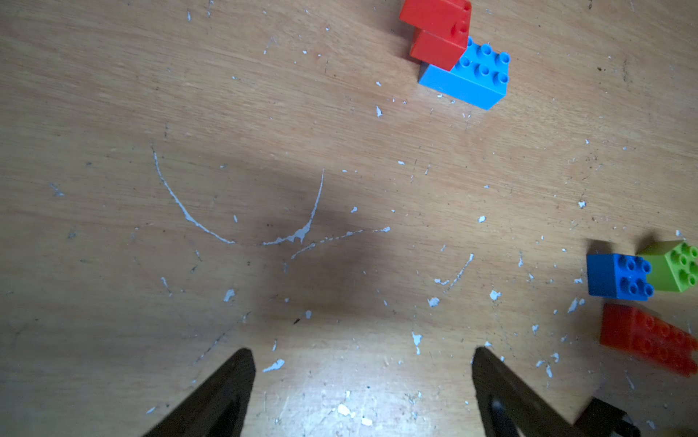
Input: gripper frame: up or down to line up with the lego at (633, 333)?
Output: Down
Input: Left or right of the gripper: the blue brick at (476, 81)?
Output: Right
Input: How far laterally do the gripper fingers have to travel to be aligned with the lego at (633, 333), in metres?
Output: 0.207 m to the right
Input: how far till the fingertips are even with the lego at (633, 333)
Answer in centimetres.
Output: 6.5 cm
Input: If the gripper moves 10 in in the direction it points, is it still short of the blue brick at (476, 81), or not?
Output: No
